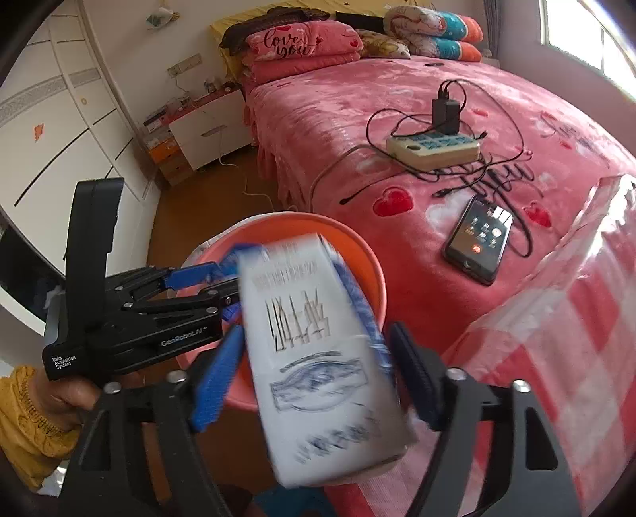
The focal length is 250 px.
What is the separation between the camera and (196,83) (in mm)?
1269

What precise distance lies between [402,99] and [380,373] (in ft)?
2.44

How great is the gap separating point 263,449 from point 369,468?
764 millimetres

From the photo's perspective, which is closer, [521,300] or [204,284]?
[521,300]

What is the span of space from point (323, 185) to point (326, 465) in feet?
1.34

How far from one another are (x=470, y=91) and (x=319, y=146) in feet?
2.10

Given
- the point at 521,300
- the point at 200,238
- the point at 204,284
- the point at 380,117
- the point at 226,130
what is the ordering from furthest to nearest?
the point at 226,130
the point at 200,238
the point at 380,117
the point at 204,284
the point at 521,300

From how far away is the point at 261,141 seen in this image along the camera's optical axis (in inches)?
33.10

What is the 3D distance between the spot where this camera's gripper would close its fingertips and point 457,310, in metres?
0.15

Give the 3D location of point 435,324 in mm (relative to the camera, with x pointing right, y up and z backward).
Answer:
(113, -60, -216)

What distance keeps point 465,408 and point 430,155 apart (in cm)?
35.9

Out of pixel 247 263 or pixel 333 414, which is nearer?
pixel 333 414

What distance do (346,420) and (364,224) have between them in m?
0.27

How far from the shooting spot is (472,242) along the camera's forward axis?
0.24m

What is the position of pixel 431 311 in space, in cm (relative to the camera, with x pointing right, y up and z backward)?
(11.1, -4.8, -22.3)

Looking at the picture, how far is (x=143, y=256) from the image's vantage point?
1.11m

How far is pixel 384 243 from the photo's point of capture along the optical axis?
0.930 ft

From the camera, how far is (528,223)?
247 mm

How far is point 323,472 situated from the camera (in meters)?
0.06

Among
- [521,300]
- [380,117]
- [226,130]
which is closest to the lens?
[521,300]

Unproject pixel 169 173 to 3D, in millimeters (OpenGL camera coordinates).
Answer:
(-1078, 641, -1424)

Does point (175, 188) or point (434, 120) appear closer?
point (434, 120)

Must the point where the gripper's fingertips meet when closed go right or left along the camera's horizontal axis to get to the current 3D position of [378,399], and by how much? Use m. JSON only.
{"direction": "right", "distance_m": 0.021}

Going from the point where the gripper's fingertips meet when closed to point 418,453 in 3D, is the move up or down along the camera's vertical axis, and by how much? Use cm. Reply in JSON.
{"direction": "down", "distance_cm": 5.4}

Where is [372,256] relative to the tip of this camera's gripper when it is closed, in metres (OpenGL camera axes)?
(0.047, 0.043, -0.093)

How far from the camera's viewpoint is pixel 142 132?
1.30m

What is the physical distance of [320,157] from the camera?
0.44 meters
